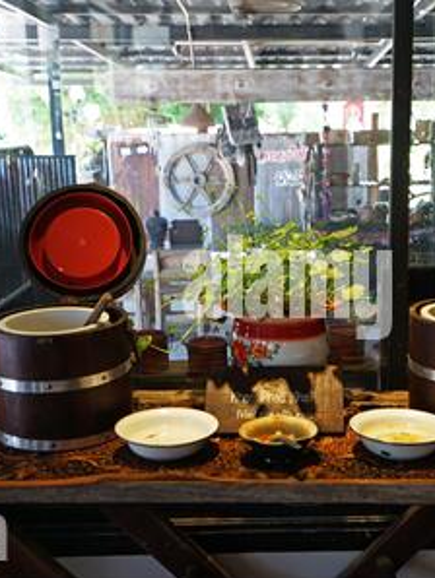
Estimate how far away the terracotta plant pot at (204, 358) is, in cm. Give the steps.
Endpoints: (187, 353), (228, 353)
Real span ≈ 13.3 cm
Apparent span = 228 − 187 = 41 px
Focal length ≈ 730 px
Depth = focal length × real span / apparent span = 730 × 13.3 / 41 = 236.8 cm
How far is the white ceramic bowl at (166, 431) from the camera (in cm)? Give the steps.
Endpoints: (113, 430), (218, 430)
Real span ≈ 27.1 cm
Apparent span = 218 − 113 = 105 px
Depth = focal length × real span / apparent span = 730 × 27.1 / 105 = 188.4 cm
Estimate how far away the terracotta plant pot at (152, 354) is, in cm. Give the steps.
Endpoints: (152, 329), (152, 373)
Real span ≈ 14.9 cm
Apparent span = 373 − 329 = 44 px
Depth = focal length × real span / apparent span = 730 × 14.9 / 44 = 247.2 cm
